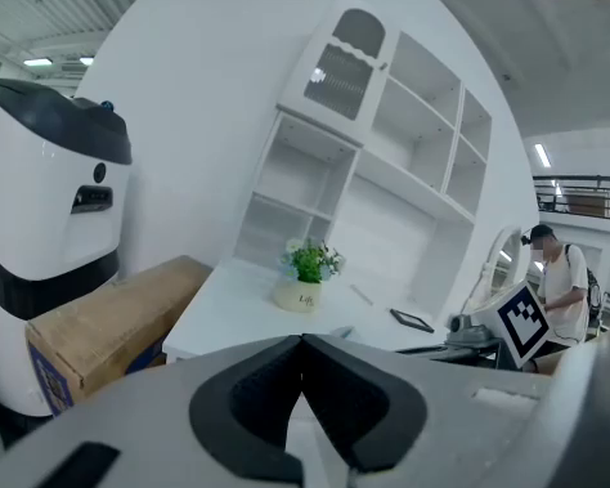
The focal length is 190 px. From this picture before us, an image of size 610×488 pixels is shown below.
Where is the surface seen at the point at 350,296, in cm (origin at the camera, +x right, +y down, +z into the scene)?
(18.4, 21.4, 76.1)

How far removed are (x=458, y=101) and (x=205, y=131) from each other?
1.15m

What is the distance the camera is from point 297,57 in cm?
67.3

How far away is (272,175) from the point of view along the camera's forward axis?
76.9 cm

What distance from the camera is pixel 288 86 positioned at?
0.48 metres

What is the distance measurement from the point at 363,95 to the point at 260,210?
0.58 m

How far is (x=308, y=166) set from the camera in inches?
31.00

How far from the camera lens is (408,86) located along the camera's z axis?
805 millimetres

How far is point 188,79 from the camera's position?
1.988 feet

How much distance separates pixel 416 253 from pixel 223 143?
1106mm

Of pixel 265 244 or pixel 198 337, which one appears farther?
pixel 265 244

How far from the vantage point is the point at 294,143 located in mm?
699

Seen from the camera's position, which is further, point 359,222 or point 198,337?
point 359,222

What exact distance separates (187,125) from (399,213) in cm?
106.8

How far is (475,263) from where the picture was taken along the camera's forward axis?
3.805ft

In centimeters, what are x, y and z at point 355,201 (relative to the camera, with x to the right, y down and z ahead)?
(23.5, -19.5, 86.6)

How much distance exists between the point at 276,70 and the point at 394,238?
0.99 m

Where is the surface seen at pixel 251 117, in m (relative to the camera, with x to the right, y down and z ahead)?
(-0.222, -0.524, 0.701)

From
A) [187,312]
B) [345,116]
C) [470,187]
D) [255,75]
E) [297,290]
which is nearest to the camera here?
[187,312]

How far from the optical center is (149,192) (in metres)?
0.67

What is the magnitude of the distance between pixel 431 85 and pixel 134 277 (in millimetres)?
1481

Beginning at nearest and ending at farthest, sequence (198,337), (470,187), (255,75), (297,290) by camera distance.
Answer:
(198,337), (297,290), (255,75), (470,187)

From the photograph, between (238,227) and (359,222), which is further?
(359,222)
